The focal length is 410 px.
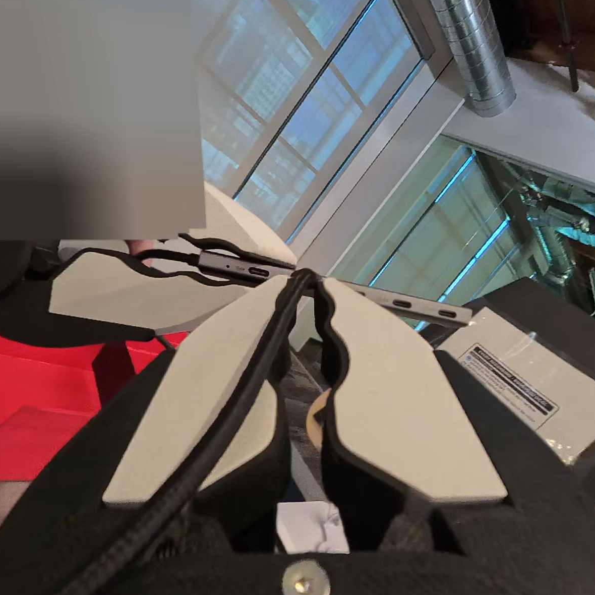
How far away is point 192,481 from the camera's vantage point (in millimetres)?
66

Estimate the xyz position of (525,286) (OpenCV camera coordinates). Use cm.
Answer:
(37.7, -1.7, 65.6)

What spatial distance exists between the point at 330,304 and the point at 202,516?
0.064 m

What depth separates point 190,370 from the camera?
90 millimetres

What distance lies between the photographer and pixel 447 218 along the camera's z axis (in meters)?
4.921

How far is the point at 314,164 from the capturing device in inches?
140.86

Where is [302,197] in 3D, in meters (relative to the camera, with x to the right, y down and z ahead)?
(0.054, -0.901, 3.692)

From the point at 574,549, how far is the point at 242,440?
0.053m

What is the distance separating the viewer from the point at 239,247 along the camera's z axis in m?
0.165

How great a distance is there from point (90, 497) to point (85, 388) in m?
0.557

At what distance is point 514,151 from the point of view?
3.046 m

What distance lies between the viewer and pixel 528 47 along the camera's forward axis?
10.749 feet

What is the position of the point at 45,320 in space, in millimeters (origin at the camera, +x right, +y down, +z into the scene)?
(-96, 9, 160)

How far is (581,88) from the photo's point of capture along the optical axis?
288.3 cm

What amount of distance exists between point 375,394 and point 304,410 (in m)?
2.957

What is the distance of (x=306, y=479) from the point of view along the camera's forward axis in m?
0.723
